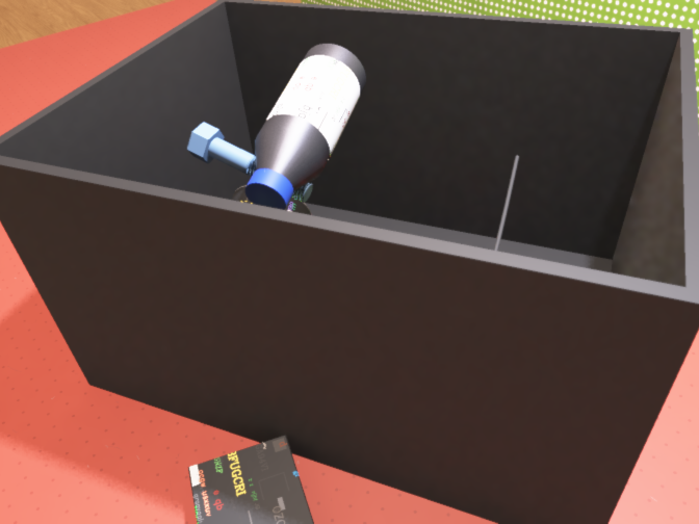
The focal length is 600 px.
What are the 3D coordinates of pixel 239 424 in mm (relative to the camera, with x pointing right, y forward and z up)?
(-82, 445, -121)

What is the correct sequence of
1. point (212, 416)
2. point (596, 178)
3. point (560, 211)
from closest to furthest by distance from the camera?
point (212, 416) < point (596, 178) < point (560, 211)

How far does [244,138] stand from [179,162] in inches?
4.52

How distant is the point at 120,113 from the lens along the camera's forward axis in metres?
0.462

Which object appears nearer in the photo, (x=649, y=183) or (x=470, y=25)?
(x=649, y=183)

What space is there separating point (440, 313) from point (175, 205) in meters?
0.148

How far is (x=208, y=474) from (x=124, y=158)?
0.825 feet

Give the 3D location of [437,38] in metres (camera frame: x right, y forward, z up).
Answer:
(0.074, 0.506, 0.188)

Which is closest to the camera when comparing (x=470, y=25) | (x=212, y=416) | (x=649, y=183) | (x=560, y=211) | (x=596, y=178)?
(x=649, y=183)

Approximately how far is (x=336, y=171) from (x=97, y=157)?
257mm

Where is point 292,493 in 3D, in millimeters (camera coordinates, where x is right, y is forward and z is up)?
(-37, 392, -151)

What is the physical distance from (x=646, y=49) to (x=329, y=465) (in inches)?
15.25

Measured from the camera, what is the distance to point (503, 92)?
0.514 metres

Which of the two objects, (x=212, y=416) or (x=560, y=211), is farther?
(x=560, y=211)

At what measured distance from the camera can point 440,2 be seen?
3.755ft

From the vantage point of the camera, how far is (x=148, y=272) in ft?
1.194

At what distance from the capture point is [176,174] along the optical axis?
54.3 cm

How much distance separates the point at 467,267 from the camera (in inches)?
10.50

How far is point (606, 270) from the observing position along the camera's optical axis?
0.567 m

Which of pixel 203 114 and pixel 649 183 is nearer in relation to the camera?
pixel 649 183

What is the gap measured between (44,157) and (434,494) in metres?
0.347

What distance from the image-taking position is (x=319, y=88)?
42.6 cm

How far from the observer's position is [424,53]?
518 mm
